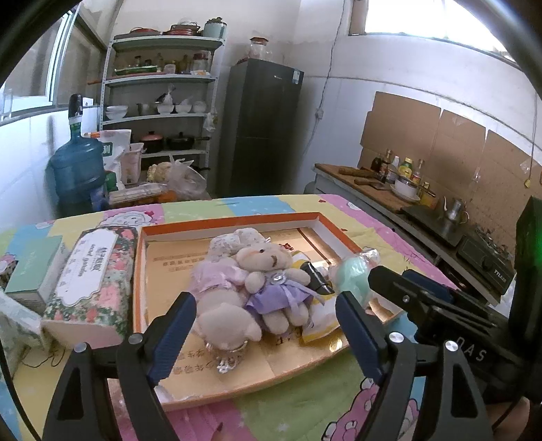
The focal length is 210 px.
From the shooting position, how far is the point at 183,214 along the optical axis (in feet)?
1.201

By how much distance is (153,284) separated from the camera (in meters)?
0.210

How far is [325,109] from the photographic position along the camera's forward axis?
5.697ft

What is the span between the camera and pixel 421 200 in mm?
1050

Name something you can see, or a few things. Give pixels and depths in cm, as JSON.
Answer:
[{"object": "orange-rimmed tray", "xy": [235, 223], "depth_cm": 31.4}, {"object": "green ball", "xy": [352, 275], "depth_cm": 20.1}, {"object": "floral tissue box", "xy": [93, 272], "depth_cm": 13.7}, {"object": "purple dress", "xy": [277, 298], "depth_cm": 17.5}, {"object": "yellow packet", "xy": [317, 323], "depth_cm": 18.3}, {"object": "pale plush bear", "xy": [224, 307], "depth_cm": 16.2}]

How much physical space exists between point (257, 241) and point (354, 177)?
40.44 inches

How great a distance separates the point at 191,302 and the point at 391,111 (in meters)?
1.641

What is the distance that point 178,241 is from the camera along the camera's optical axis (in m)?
0.282

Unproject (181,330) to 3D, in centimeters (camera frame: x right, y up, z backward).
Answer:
(-4.2, -5.1, -8.4)

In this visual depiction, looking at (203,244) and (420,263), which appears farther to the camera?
(420,263)

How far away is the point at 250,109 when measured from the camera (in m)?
1.626

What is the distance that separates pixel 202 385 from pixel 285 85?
6.525 ft

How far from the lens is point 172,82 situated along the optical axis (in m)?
1.503

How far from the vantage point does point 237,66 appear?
1569 mm

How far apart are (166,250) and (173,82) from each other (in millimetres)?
1967

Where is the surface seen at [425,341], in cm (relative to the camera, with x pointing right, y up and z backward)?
(8.1, -6.1, -7.5)

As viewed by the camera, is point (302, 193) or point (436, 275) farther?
point (302, 193)

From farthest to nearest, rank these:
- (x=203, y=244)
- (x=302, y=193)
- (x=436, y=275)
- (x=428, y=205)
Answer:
(x=302, y=193)
(x=428, y=205)
(x=436, y=275)
(x=203, y=244)
